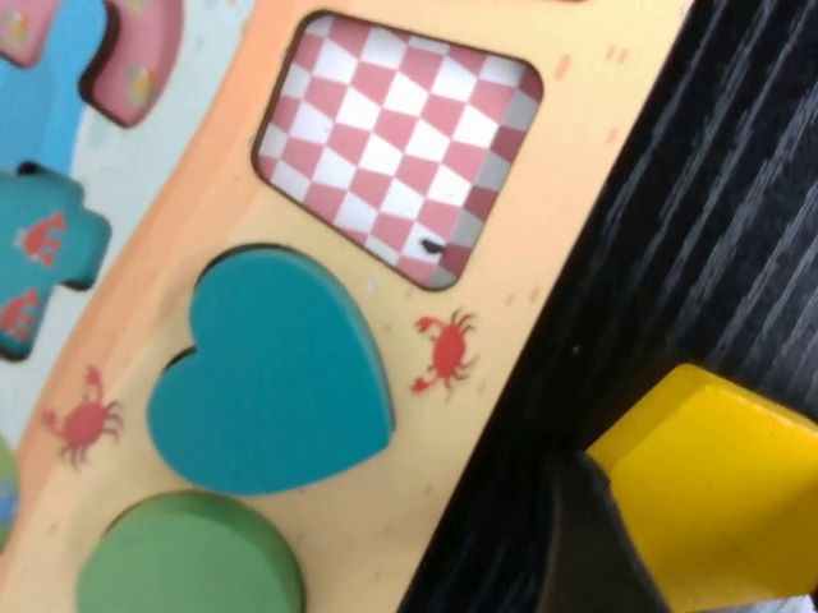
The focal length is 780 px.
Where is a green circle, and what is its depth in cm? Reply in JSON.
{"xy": [188, 552], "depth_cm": 11.4}
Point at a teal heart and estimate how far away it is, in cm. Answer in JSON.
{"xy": [276, 402], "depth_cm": 11.0}
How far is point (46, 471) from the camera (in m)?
0.116
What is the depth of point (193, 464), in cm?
11.1
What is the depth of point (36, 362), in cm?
11.7
